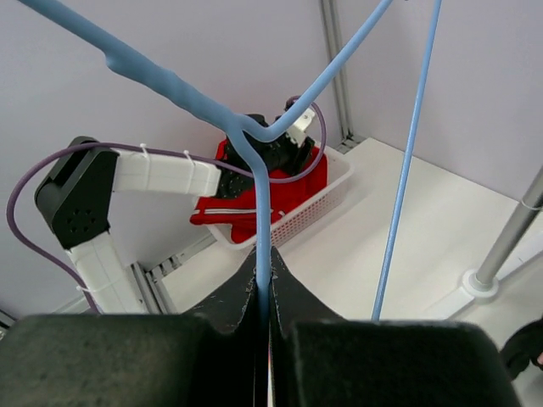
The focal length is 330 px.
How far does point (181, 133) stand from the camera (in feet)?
2.558

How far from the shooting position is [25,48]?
0.560m

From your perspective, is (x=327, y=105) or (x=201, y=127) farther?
(x=327, y=105)

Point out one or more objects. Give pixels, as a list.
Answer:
- bare blue hanger [262,211]

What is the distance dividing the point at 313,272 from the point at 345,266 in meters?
0.068

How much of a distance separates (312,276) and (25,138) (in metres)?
0.620

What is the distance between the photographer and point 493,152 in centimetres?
67.2

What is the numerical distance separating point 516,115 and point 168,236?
817 millimetres

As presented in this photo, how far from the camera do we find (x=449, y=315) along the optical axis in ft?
1.802

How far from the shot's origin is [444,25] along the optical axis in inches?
23.90

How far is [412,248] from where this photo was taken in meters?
0.679

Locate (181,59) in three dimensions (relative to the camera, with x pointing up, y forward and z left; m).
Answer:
(0.312, 0.704, 0.191)

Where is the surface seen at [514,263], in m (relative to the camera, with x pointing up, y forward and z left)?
(-0.100, 0.578, -0.428)

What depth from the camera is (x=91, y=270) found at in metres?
0.453

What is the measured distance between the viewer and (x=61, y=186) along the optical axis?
410 millimetres

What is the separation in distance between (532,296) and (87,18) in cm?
90.6

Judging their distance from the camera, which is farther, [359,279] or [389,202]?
[389,202]

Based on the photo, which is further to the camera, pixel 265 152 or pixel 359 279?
pixel 359 279
